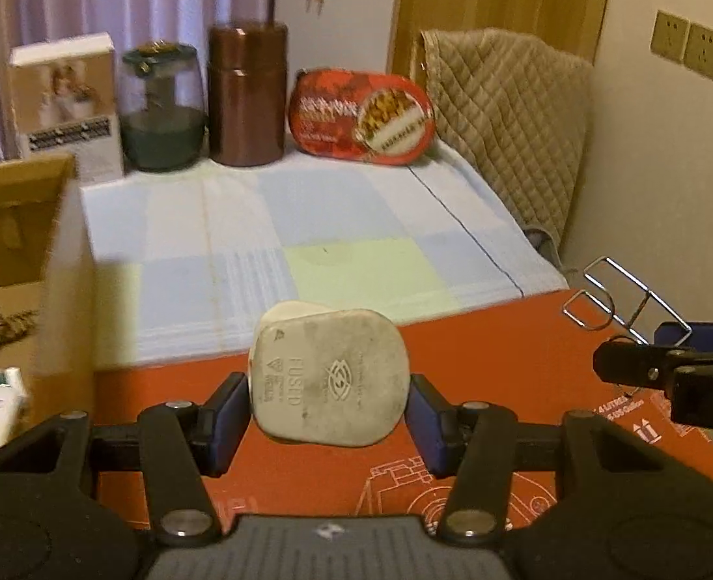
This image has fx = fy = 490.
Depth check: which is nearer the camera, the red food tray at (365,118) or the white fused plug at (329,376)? the white fused plug
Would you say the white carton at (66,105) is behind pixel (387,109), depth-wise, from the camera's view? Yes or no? no
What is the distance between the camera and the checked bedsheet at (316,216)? 561 mm
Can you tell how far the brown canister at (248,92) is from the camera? 583 mm
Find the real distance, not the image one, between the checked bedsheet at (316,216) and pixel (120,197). 248 mm
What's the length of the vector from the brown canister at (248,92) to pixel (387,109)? 197 mm
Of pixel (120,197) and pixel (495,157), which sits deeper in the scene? pixel (495,157)
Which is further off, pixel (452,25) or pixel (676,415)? pixel (452,25)
